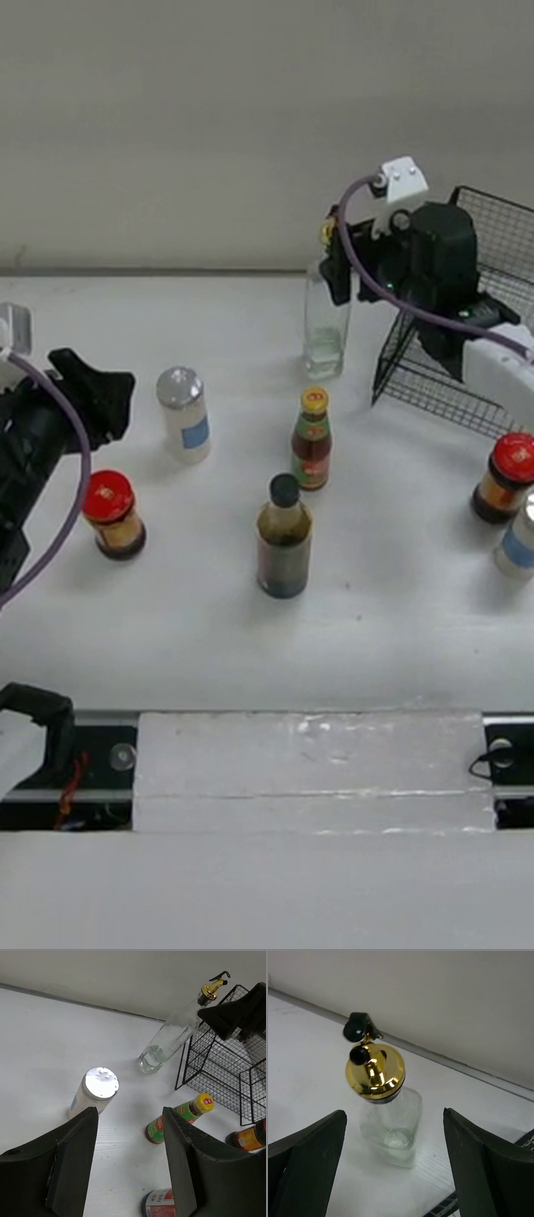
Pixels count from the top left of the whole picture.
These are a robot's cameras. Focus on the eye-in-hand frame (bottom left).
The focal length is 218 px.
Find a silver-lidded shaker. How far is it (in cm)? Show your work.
Location: (96, 1090)
Opposite edges: (77, 1088), (108, 1103)
Span in pixels = √((108 − 77)² + (1103 − 1088)²) = 34 px
Physical span ≈ 5.3 cm
Distance from the camera = focal length × physical span ÷ span in pixels = 218 × 5.3 ÷ 34 = 34.0 cm
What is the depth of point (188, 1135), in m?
0.09
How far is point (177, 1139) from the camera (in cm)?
9.2
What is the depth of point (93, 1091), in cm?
32.0
